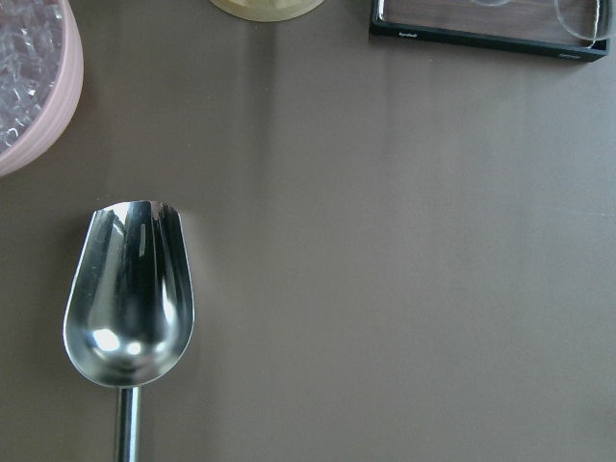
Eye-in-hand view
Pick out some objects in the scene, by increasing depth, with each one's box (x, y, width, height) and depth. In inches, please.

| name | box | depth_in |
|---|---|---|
| pink bowl | [0, 0, 84, 176] | 12.0 |
| metal ice scoop | [64, 201, 130, 261] | 13.9 |
| black tray | [370, 0, 239, 62] | 15.8 |

